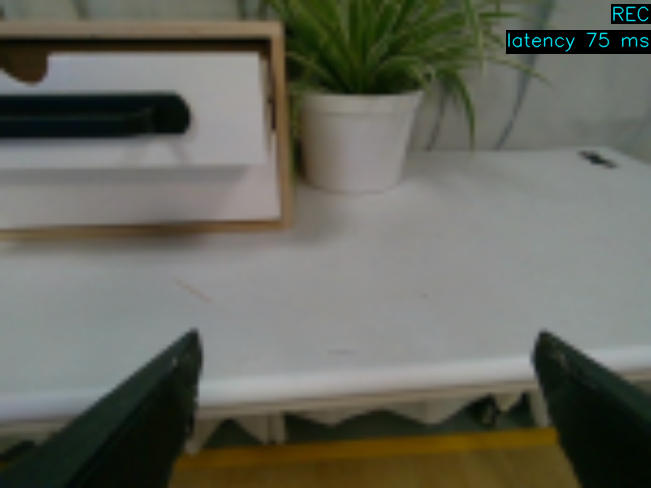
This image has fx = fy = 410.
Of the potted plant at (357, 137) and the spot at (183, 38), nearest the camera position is the spot at (183, 38).
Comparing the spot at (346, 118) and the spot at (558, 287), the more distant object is the spot at (346, 118).
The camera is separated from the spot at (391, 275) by 396 mm.
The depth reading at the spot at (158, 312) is 351 mm.
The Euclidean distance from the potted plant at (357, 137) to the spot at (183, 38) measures 228 mm.
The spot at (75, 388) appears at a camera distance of 281 mm.
